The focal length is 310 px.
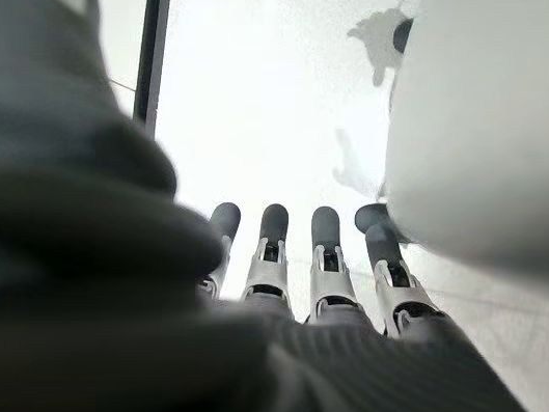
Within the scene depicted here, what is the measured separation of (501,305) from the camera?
0.463 m

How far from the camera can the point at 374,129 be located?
0.542 meters

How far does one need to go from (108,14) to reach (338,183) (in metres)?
0.494

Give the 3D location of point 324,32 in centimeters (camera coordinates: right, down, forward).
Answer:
(9.0, -31.4, 56.4)

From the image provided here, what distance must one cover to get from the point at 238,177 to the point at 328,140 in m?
0.182

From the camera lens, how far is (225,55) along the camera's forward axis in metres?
0.602

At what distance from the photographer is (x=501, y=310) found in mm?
462

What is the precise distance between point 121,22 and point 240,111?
0.259m

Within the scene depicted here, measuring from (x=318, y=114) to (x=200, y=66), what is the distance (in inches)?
10.10

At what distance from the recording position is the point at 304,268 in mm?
547

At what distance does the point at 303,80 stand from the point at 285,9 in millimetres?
140

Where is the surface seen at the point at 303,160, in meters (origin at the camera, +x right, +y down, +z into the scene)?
(0.054, -0.083, 0.567)

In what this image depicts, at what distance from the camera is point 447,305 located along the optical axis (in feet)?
1.582

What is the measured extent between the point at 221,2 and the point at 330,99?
0.296 m

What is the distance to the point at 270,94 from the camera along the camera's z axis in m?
0.582

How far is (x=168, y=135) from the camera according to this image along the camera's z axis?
620 mm

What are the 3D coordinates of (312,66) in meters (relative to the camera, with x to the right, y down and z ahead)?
(0.070, -0.253, 0.566)

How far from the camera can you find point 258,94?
587 mm
